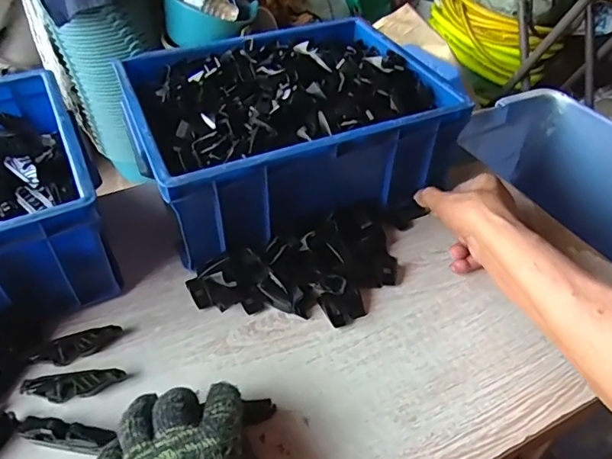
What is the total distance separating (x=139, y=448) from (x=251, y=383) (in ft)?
0.398

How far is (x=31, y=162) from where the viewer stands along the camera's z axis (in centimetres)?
52.9

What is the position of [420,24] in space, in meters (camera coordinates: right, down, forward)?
(0.358, -0.645, 1.559)

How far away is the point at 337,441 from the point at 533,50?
1696 millimetres

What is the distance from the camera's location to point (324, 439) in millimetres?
399

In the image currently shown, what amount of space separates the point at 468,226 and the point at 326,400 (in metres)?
0.208

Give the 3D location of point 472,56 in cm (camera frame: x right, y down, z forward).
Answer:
(63.2, -65.8, 188.4)

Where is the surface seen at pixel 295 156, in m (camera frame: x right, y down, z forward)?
(-0.010, -0.069, 0.473)

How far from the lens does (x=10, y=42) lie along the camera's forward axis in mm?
1504

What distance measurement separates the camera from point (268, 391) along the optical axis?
0.427 metres

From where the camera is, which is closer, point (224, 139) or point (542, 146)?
point (224, 139)

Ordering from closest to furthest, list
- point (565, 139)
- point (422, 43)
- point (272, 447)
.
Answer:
point (272, 447) → point (565, 139) → point (422, 43)

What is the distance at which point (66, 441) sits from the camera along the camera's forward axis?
38.4cm

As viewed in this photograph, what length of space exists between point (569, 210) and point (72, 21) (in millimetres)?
1305

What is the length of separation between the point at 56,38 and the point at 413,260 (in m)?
1.397

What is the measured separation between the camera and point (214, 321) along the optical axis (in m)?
0.479

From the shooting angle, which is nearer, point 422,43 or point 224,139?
point 224,139

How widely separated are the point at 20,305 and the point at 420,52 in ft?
4.821

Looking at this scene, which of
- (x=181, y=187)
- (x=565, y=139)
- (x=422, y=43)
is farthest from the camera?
(x=422, y=43)

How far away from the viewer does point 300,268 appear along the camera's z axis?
497 mm

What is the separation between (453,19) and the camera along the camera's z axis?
1.920 m

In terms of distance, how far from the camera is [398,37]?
5.300 feet

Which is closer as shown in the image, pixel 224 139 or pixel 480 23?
pixel 224 139
